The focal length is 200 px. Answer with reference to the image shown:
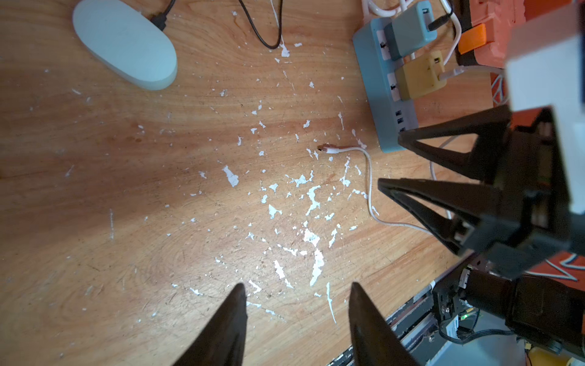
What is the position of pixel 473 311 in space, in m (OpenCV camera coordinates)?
(0.354, 0.252, 0.410)

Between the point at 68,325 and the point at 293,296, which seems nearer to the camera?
the point at 68,325

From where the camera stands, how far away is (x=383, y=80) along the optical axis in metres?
0.258

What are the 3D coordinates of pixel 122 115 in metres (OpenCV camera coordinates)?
(-0.134, -0.044, 0.158)

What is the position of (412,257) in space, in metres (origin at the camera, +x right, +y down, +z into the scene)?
(0.187, 0.121, 0.329)

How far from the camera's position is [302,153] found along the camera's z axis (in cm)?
23.4

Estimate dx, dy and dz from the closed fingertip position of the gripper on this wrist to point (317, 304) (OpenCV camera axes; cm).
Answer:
(2.5, 9.0, 14.6)

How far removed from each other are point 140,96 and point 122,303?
0.151 m

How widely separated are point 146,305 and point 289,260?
129 mm

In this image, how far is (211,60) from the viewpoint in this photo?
189mm

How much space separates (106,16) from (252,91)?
111 millimetres

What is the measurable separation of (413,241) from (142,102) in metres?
0.386

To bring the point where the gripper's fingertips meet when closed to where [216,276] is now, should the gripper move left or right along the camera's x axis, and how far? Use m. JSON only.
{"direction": "left", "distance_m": 0.073}

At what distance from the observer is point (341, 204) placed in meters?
0.261

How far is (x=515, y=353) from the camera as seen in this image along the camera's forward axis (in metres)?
0.528

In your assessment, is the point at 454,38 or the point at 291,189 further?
the point at 454,38

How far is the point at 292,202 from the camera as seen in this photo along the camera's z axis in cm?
22.7

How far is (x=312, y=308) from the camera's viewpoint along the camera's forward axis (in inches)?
9.35

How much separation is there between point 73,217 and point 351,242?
0.265 metres

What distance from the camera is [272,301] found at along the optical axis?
0.215 meters

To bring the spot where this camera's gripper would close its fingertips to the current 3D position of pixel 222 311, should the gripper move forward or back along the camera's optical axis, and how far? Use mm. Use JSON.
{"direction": "back", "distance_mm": 19}

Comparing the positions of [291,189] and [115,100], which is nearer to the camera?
[115,100]

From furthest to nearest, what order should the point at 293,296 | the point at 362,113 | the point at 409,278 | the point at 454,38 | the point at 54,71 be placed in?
the point at 454,38 > the point at 409,278 > the point at 362,113 > the point at 293,296 > the point at 54,71

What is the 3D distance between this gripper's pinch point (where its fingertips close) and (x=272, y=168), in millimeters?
137

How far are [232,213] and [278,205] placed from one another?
1.88 inches

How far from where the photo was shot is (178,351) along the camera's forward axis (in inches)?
6.83

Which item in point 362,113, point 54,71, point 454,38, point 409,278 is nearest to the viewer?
point 54,71
